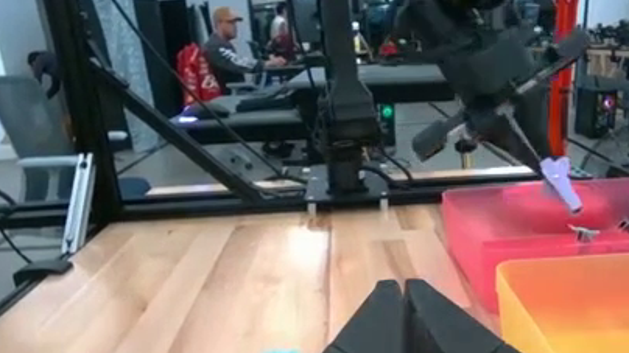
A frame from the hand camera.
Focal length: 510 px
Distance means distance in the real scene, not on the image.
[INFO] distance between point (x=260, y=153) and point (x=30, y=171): 129.1 cm
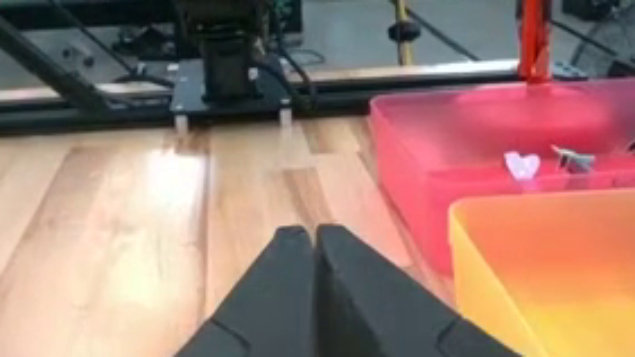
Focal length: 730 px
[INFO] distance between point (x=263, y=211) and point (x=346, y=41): 305.6 cm
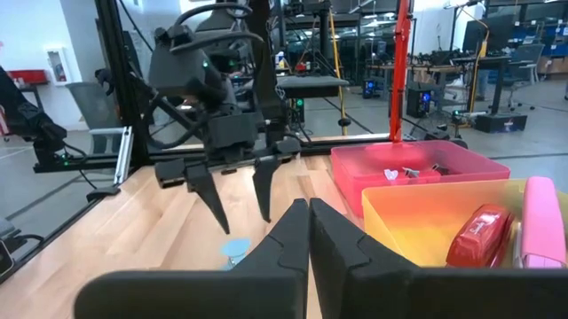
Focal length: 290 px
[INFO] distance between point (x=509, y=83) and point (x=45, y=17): 677.1 cm
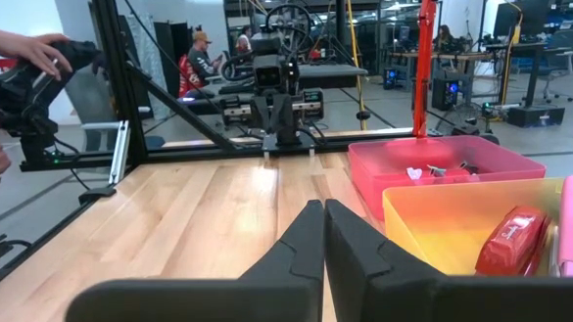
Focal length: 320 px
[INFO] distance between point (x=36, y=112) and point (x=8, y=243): 43.4 cm
